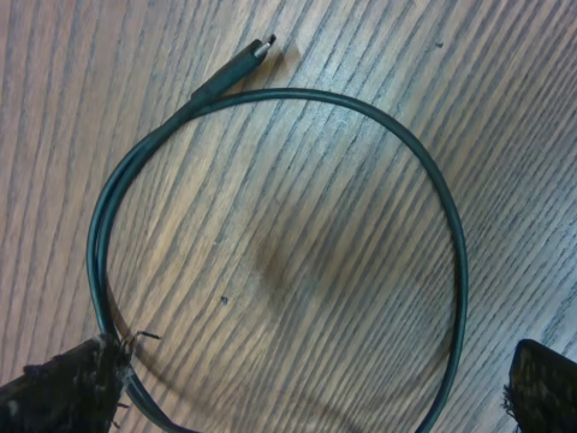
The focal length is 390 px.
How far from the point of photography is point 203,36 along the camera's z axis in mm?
160

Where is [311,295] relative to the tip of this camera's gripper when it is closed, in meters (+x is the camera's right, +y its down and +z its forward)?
(0.002, 0.000, 0.076)

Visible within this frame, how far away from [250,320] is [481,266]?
10.3 cm

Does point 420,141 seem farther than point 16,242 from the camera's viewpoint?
No

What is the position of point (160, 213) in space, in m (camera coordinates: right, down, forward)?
(-0.058, -0.001, 0.184)

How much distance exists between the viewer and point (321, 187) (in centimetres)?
15.9

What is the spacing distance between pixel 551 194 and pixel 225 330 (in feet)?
0.491

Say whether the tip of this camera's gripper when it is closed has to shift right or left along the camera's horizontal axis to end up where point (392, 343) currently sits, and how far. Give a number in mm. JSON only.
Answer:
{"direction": "right", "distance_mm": 36}

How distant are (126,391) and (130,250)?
0.075 meters

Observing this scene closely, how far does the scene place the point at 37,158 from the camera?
19.8 centimetres

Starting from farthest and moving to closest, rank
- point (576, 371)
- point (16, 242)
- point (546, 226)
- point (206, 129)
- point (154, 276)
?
1. point (16, 242)
2. point (154, 276)
3. point (206, 129)
4. point (546, 226)
5. point (576, 371)

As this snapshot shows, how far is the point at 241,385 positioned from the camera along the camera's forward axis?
0.630 ft

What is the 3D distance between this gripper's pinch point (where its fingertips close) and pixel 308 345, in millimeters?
85

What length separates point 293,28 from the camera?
14.9cm

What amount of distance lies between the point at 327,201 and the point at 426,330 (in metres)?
0.068

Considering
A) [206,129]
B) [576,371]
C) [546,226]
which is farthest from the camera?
[206,129]

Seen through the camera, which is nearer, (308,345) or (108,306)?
(308,345)

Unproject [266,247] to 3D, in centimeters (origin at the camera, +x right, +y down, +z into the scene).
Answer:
(-0.9, 1.3, 17.2)

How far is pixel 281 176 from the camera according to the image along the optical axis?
163mm

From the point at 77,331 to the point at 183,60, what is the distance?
0.150 meters

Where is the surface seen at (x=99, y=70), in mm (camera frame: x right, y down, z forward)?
(-82, -64, 177)

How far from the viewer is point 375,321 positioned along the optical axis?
165 millimetres

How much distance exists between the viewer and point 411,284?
0.157 metres

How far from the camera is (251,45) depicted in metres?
0.149

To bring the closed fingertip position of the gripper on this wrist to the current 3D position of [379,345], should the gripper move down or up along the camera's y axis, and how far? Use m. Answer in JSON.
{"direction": "down", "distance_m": 0.022}

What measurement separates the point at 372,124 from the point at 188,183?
84 millimetres

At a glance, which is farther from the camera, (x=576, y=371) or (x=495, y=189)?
(x=495, y=189)
